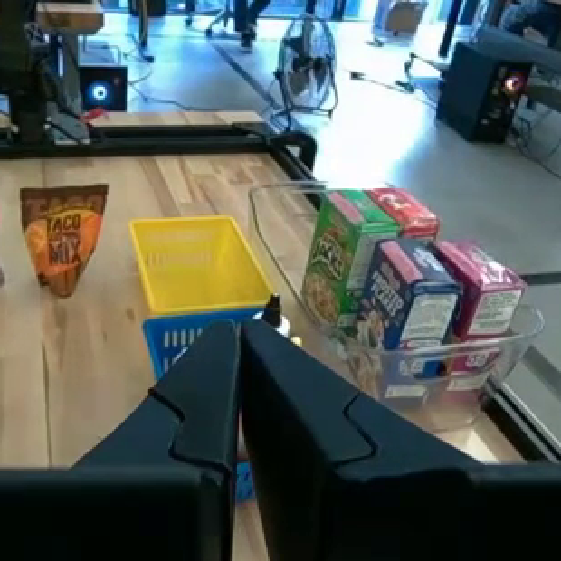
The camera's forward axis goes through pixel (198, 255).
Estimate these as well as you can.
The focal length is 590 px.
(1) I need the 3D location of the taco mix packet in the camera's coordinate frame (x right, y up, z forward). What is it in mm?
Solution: (-121, 40, 546)
